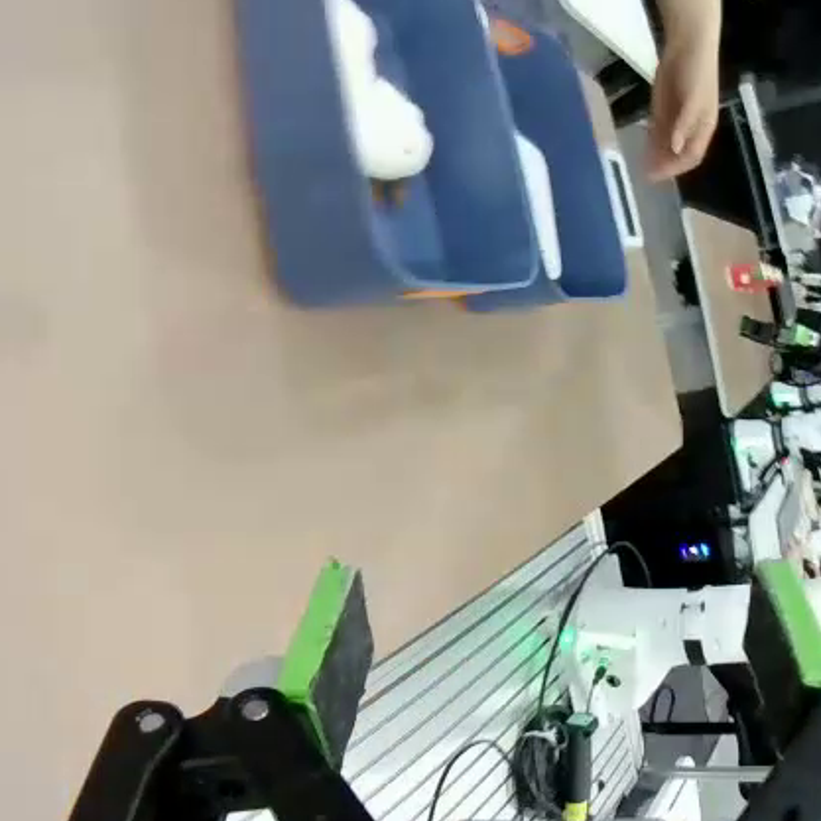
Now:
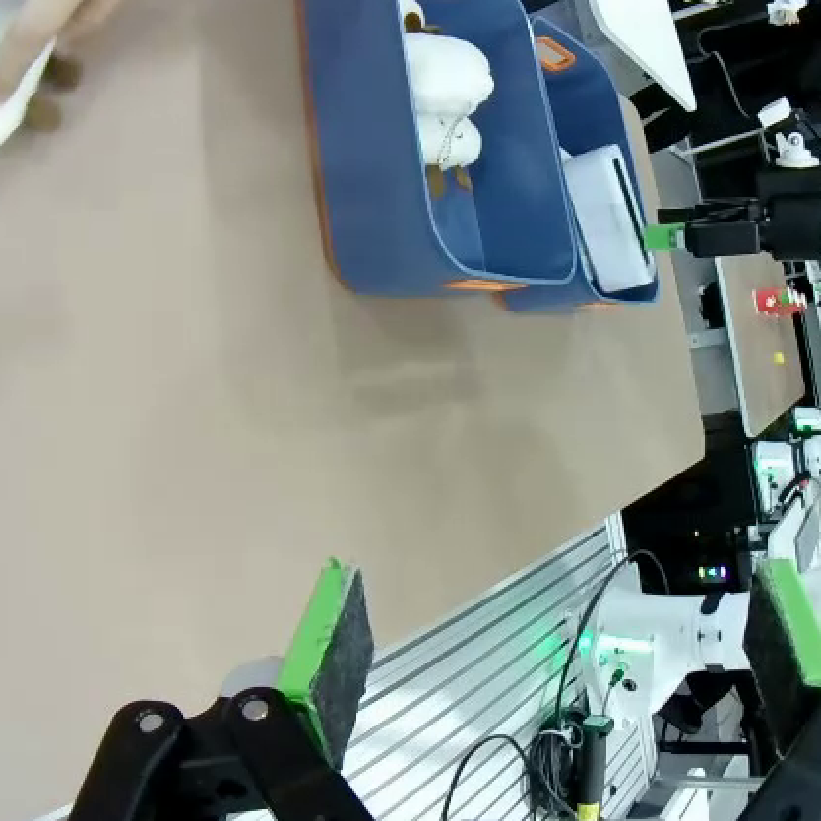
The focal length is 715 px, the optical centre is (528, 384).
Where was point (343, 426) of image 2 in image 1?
[295, 451]
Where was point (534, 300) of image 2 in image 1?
[495, 302]
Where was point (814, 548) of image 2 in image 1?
[795, 523]
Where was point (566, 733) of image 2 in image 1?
[550, 734]
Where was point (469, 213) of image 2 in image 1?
[421, 216]
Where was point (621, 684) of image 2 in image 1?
[604, 680]
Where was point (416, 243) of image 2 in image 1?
[361, 256]
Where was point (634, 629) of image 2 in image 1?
[616, 624]
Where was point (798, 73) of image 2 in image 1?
[767, 44]
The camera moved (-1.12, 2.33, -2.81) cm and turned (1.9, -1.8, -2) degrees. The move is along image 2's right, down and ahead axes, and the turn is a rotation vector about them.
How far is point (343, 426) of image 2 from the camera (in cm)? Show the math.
In image 1: (295, 451)
Lens distortion: too large to triangulate
Depth ≈ 45.6 cm
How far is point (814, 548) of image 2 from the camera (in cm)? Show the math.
In image 1: (795, 523)
Lens distortion: too large to triangulate
Depth ≈ 251.6 cm
